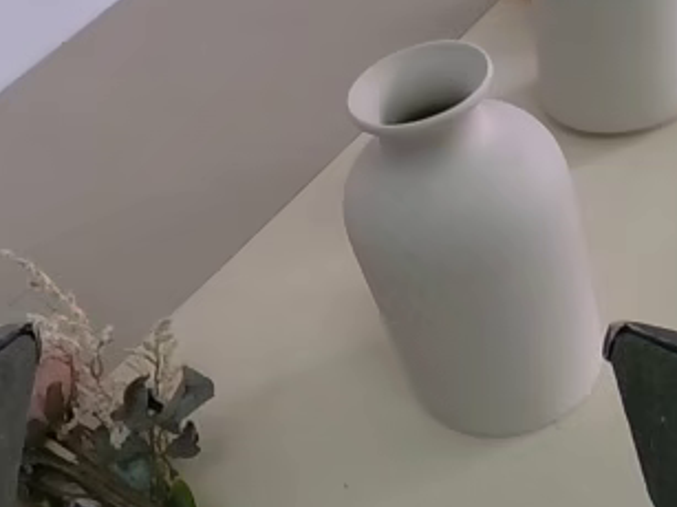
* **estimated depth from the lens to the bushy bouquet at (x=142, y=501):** 33.6 cm
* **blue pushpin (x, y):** not in the image
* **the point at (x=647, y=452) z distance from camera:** 10.0 cm
